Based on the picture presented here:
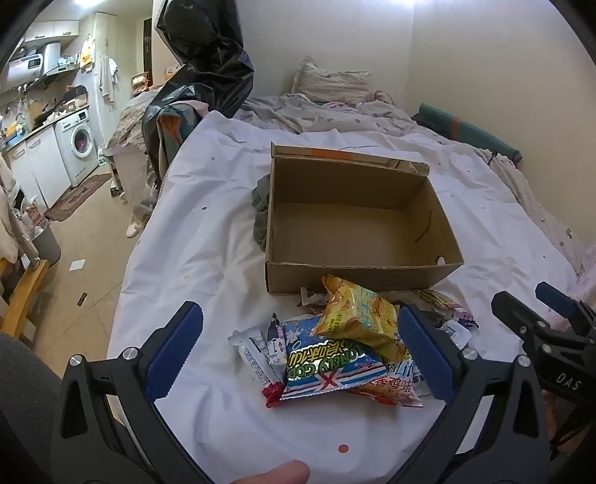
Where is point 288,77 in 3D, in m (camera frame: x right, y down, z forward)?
(-0.079, -1.184, 1.390)

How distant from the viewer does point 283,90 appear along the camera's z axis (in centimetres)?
144.4

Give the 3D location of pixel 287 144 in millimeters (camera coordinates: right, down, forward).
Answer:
(-46, -355, 812)

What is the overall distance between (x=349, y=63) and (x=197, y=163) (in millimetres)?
1600

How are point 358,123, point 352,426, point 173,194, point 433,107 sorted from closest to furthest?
point 352,426
point 173,194
point 358,123
point 433,107

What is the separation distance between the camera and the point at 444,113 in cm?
114.9

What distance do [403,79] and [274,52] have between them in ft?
3.598

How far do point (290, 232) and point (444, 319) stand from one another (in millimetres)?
282

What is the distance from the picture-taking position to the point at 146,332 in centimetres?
24.0

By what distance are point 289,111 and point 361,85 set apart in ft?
2.349

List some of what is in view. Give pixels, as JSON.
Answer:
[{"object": "washing machine", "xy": [80, 143]}]

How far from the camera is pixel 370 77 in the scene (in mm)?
1401

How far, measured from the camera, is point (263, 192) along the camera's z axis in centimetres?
45.0

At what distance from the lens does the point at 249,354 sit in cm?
23.2

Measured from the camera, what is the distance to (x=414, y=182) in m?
0.378

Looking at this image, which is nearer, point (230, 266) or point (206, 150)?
point (230, 266)

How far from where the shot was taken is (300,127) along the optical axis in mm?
939

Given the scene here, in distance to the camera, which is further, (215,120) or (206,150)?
(215,120)
